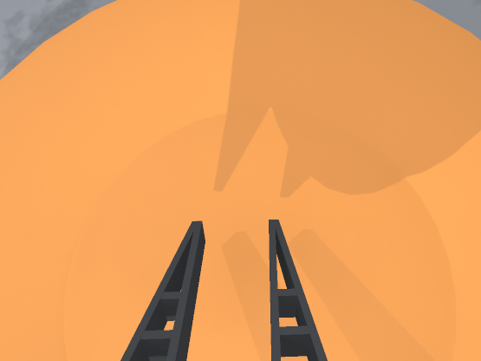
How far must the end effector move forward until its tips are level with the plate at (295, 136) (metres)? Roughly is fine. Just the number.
0.03
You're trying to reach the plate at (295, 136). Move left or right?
right
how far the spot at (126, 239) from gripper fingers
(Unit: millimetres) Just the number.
45
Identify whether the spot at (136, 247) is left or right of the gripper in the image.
left
